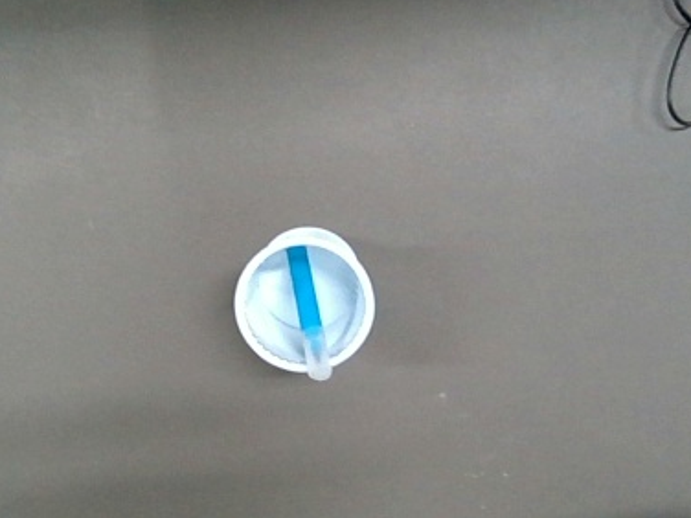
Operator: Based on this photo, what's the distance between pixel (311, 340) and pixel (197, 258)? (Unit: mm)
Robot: 142 mm
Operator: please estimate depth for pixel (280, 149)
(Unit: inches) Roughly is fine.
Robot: 22 in
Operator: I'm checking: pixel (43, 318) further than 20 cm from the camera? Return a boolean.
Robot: true
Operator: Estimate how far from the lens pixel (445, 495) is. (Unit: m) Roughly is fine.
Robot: 0.58 m
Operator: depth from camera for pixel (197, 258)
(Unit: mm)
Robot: 561 mm
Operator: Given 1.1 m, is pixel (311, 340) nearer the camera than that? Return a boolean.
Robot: true
